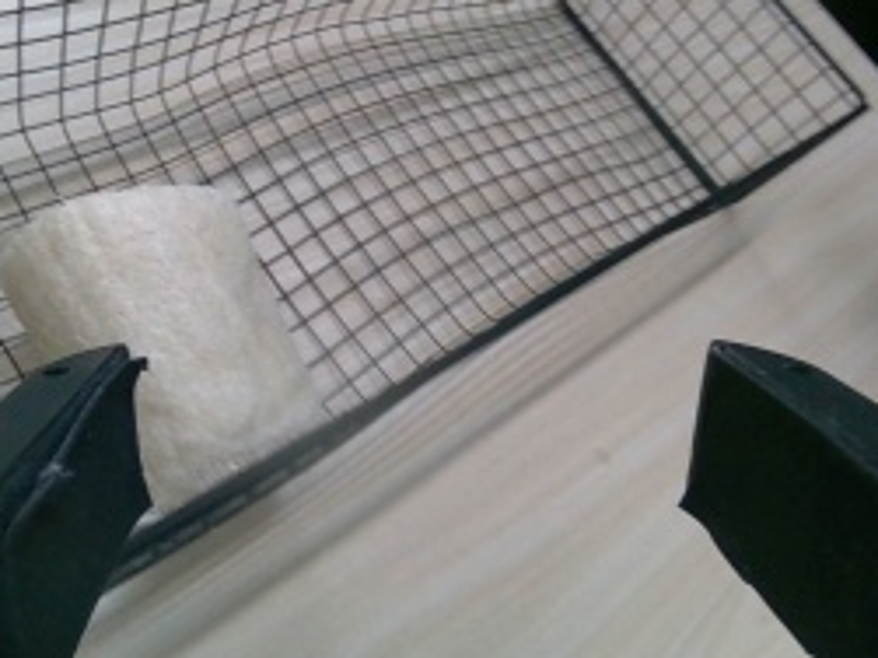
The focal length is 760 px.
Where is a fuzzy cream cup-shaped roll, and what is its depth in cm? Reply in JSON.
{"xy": [127, 267], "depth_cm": 17.7}
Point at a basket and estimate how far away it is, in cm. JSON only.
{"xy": [473, 99], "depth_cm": 34.6}
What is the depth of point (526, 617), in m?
0.25
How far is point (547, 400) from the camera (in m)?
0.29
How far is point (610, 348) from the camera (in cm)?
31.0
